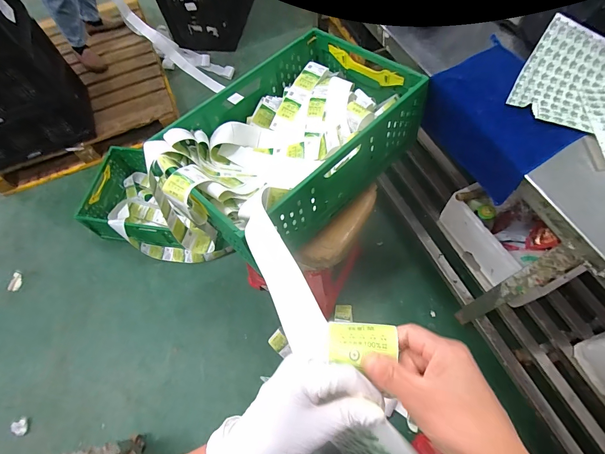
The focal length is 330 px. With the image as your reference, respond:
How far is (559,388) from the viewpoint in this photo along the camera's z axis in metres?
1.03

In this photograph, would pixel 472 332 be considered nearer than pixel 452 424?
No

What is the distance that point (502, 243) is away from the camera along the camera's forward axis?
1.12 metres

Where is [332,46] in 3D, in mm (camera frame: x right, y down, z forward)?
(87, -524, 975)

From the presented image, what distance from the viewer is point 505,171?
2.373 ft

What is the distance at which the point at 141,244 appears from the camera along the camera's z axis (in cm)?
164.4

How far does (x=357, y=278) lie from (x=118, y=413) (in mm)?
1175

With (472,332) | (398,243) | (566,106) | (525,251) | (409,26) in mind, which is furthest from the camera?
(398,243)

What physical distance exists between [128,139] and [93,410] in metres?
1.43

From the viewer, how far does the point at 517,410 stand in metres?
1.06

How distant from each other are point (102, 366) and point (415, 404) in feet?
5.40

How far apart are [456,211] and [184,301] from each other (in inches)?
48.32

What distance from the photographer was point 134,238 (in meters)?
1.62

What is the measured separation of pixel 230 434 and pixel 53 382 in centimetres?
176.5

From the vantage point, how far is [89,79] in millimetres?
2165

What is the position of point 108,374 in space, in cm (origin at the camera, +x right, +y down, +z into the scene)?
(-85.1, 64.7, 147.1)

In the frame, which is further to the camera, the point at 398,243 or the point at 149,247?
the point at 149,247

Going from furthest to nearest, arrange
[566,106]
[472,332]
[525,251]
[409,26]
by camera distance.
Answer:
[472,332] → [525,251] → [409,26] → [566,106]

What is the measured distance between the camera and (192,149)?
89.0 cm

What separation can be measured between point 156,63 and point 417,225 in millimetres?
1954

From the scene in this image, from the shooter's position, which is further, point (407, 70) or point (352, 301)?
point (352, 301)

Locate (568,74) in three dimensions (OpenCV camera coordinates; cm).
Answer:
(61.2, -35.1, 77.1)

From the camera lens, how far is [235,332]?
4.954 feet
